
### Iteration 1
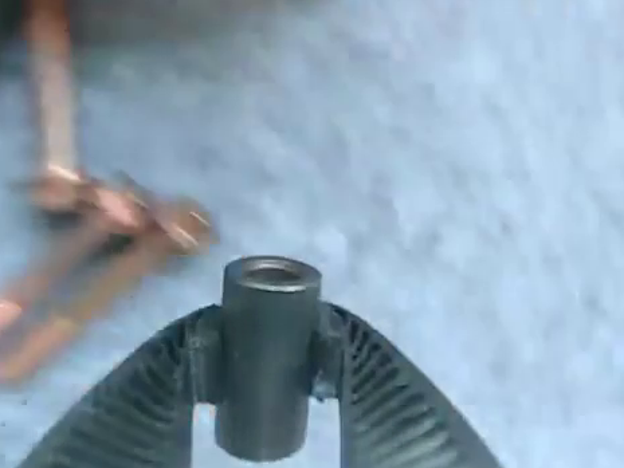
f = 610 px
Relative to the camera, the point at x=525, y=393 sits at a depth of 0.176 metres.
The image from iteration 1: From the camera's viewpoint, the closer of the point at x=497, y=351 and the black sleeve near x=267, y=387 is the black sleeve near x=267, y=387.
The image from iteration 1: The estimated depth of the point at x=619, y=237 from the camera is 0.172 metres.

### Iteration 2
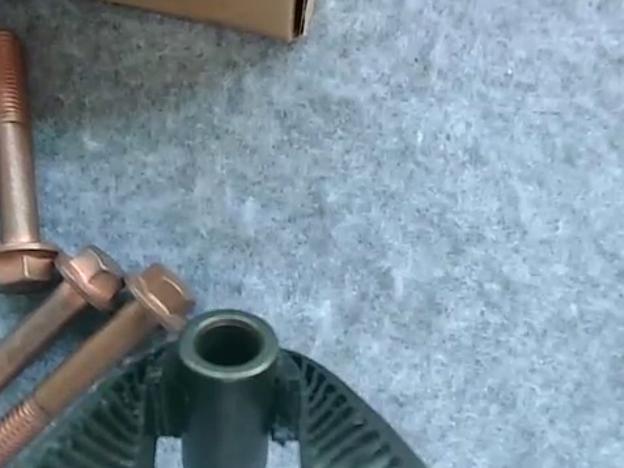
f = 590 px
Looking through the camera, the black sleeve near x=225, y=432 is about 0.109 metres away.

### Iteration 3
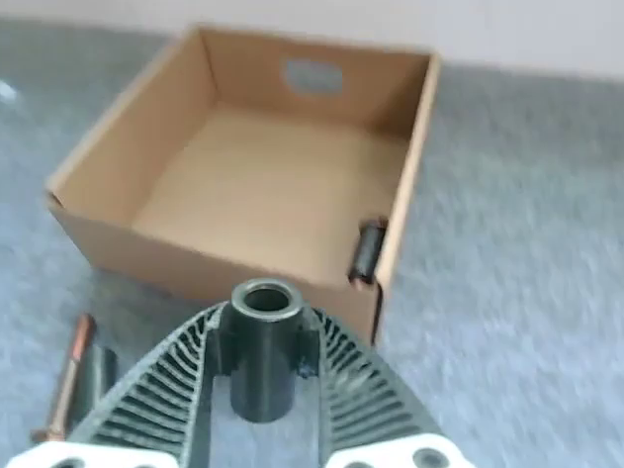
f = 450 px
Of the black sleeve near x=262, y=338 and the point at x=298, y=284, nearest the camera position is the black sleeve near x=262, y=338.
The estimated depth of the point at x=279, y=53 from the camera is 0.333 metres.

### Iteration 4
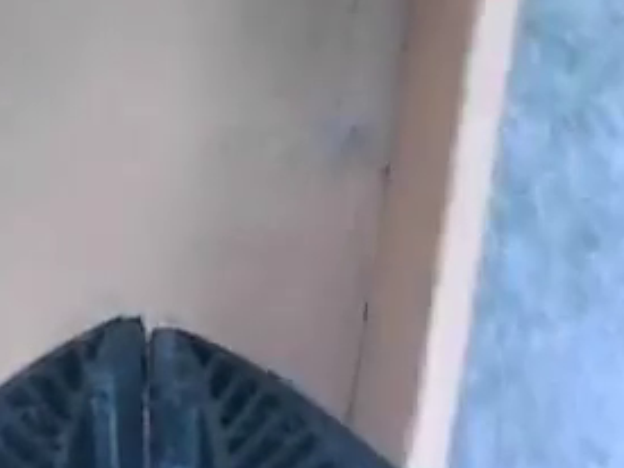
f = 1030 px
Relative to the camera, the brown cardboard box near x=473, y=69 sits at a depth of 0.130 metres.
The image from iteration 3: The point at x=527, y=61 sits 0.388 metres from the camera.
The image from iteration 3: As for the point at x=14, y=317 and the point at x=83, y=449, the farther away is the point at x=14, y=317.
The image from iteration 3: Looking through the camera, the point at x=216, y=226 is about 0.309 metres away.
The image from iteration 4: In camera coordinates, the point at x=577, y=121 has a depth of 0.198 metres.
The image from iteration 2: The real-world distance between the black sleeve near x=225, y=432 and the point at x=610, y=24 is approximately 0.158 metres.
